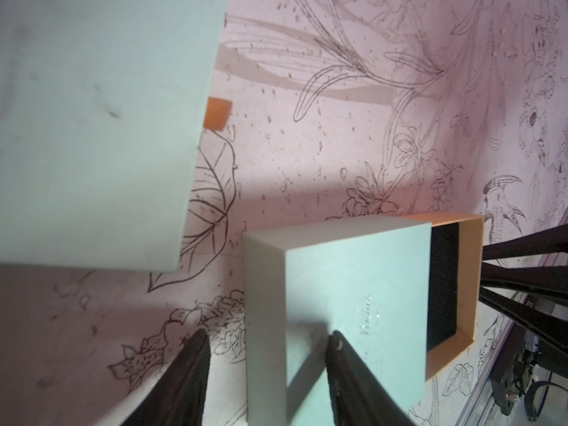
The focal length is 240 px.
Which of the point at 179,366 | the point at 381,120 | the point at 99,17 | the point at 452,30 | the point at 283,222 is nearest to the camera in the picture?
the point at 99,17

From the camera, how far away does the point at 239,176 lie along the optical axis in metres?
0.106

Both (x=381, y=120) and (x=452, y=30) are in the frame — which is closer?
(x=381, y=120)

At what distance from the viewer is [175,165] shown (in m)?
0.059

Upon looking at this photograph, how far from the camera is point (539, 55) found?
306mm

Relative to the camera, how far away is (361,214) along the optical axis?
154 millimetres

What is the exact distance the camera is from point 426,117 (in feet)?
0.606

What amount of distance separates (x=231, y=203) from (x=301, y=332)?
0.056 metres

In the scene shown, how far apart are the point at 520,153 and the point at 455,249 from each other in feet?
0.716

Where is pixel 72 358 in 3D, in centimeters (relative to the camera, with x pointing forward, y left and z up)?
(7.8, 7.3, -4.7)

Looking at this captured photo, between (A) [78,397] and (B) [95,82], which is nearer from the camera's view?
(B) [95,82]

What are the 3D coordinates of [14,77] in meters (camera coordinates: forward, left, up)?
(0.042, 0.052, 0.024)

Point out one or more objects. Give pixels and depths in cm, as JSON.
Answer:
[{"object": "mint box", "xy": [355, 295], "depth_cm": 10.1}]

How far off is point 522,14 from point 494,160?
0.495 ft

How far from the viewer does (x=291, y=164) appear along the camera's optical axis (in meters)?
0.121

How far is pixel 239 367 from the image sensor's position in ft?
0.375

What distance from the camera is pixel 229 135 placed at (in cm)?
10.2
